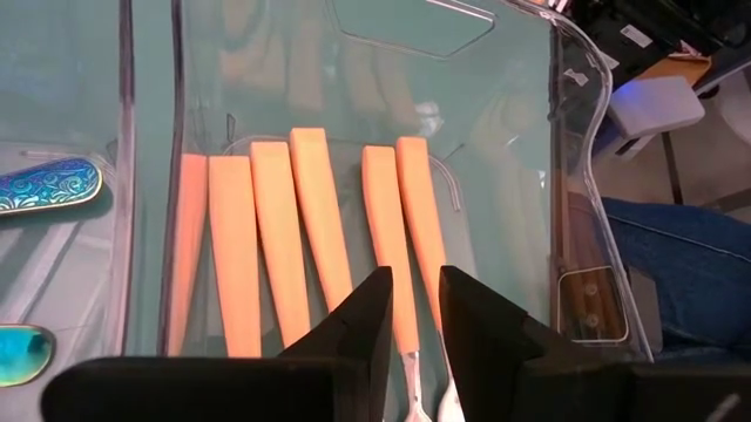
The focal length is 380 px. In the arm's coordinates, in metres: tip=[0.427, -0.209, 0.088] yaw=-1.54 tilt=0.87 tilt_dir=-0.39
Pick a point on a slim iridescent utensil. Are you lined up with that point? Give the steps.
Slim iridescent utensil: pixel (59, 183)
Going straight down, the gripper lands at: (320, 323)
Gap right in the image ≈ -0.117 m
Gap up in the image ≈ 0.049 m
Image right, in the arm's axes = (cos(yaw), sin(yaw)) = (cos(-1.54), sin(-1.54)) = (0.031, -1.000)
Image up, in the arm's axes = (-sin(yaw), cos(yaw)) = (1.000, 0.031)
Move = gap right · image right + gap up · image up = -0.117 · (0.031, -1.000) + 0.049 · (1.000, 0.031) = (0.045, 0.119) m
Target = tip + move = (0.427, -0.209) + (0.045, 0.119) = (0.472, -0.090) m
Distance to move = √(0.045² + 0.119²) = 0.127 m
Lined up (within 0.02 m)? 0.127 ≥ 0.02, so no
